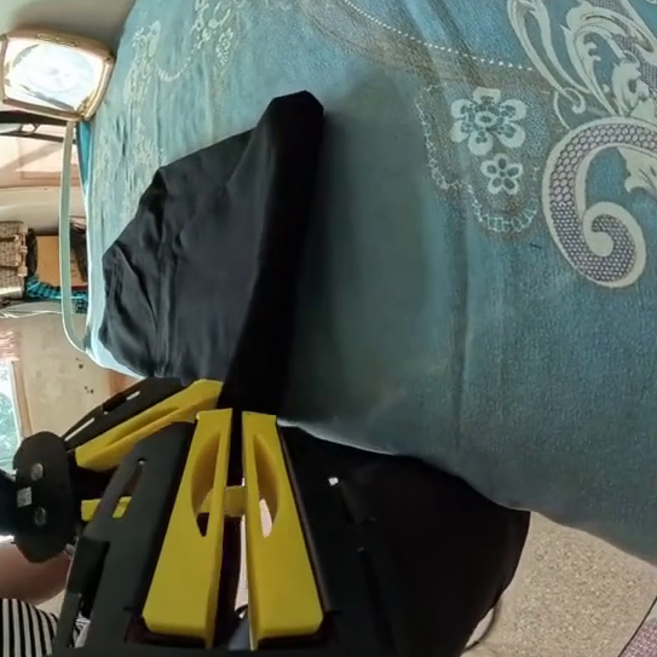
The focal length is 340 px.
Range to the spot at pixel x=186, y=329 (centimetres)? about 40.2 cm
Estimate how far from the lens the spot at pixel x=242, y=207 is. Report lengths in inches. about 12.1 in
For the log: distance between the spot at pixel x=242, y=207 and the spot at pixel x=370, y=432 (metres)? about 0.228 m
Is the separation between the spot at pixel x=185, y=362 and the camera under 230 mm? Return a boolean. false
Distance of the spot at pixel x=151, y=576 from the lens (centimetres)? about 4.9 cm
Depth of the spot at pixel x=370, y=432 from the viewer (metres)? about 0.206 m
